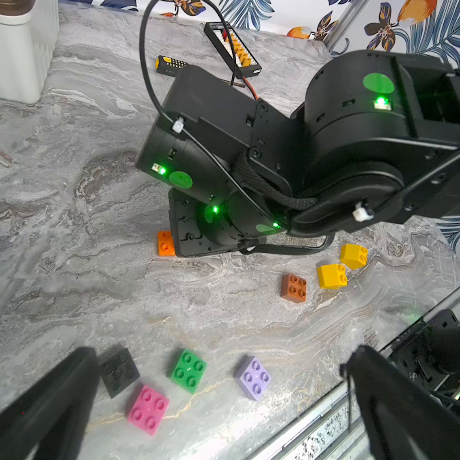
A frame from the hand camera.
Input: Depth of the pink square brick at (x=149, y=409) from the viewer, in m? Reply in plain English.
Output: The camera is separated from the pink square brick at (x=149, y=409) by 0.279 meters.
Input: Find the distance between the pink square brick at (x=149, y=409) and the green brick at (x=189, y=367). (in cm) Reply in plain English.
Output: The distance of the pink square brick at (x=149, y=409) from the green brick at (x=189, y=367) is about 5.4 centimeters.
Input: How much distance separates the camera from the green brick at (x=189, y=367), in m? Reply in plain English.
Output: The green brick at (x=189, y=367) has a depth from the camera of 0.309 meters.
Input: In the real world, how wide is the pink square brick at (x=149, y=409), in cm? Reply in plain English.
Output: The physical width of the pink square brick at (x=149, y=409) comes out to 3.2 centimeters.
